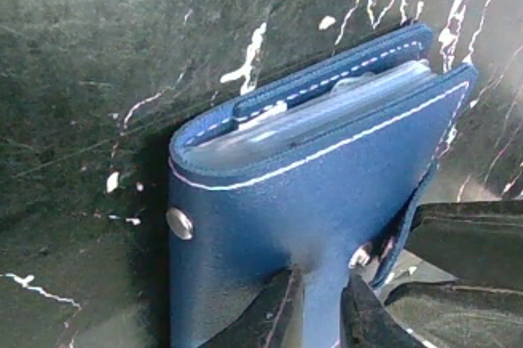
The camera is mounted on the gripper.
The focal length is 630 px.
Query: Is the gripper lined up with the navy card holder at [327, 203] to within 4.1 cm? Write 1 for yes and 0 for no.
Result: 1
